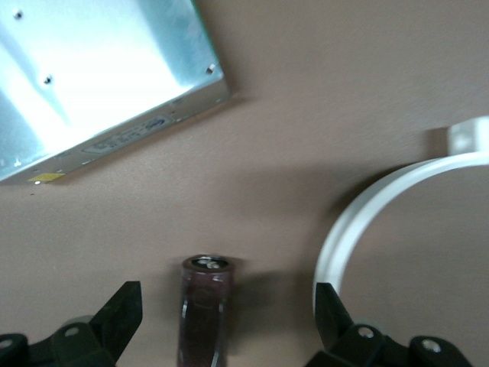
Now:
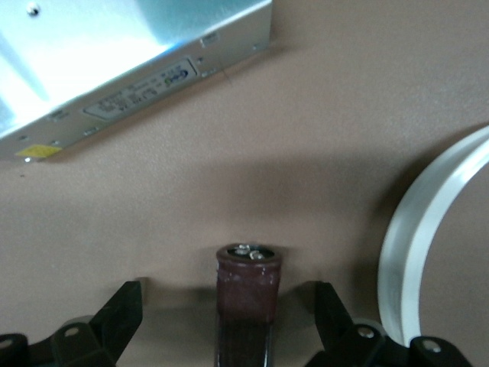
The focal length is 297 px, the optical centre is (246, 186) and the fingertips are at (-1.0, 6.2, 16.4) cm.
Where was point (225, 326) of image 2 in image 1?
[187, 318]
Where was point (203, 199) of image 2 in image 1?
[176, 217]
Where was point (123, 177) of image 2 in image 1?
[113, 198]
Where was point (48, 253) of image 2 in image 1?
[51, 257]
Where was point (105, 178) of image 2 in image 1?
[98, 198]
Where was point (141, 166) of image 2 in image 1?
[127, 190]
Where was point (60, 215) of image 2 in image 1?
[61, 227]
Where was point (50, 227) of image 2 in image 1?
[52, 236]
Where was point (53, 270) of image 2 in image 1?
[54, 271]
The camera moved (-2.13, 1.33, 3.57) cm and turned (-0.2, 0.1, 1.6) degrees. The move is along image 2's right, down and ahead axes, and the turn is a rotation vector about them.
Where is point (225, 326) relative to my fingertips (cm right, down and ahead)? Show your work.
Match in image 1: (187, 318)
Lens distortion: small
Corrected for the turn = (187, 318) rotated by (0.2, -0.1, -1.6) degrees = (190, 318)
Disparity in x = 190 - 225 = -35 px
Pixels from centre = 190 - 246 = -56 px
Depth = (focal length × move right - pixels from centre × move ahead) / disparity = (297 × (-2.13) - (-56) × 3.57) / (-35) = (-632.61 - (-199.92)) / (-35) = -432.69 / (-35) = 12.4 cm
Right of the camera = (x - centre x) × depth / focal length = (225 - 246) × 12.4 / 297 = -0.9 cm
Down from the camera = (y - centre y) × depth / focal length = (326 - 186) × 12.4 / 297 = 5.8 cm
From the fingertips = (right, down, depth) - fingertips = (-0.9, 5.8, 12.4) - (-1.0, 6.2, 16.4) = (0.1, -0.4, -4.0) cm
Would the fingertips close on that exact spot? maybe
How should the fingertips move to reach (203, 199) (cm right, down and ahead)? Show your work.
Match in image 1: (176, 217)
Lens distortion: small
Corrected for the turn = (176, 217) rotated by (0.2, -0.1, -1.6) degrees = (176, 218)
Disparity in x = 176 - 203 = -27 px
Pixels from centre = 176 - 246 = -70 px
Depth = (focal length × move right - pixels from centre × move ahead) / disparity = (297 × (-2.13) - (-70) × 3.57) / (-27) = (-632.61 - (-249.9)) / (-27) = -382.71 / (-27) = 14.2 cm
Right of the camera = (x - centre x) × depth / focal length = (203 - 246) × 14.2 / 297 = -2.1 cm
Down from the camera = (y - centre y) × depth / focal length = (199 - 186) × 14.2 / 297 = 0.6 cm
From the fingertips = (right, down, depth) - fingertips = (-2.1, 0.6, 14.2) - (-1.0, 6.2, 16.4) = (-1.1, -5.6, -2.2) cm
Would the fingertips close on that exact spot? no
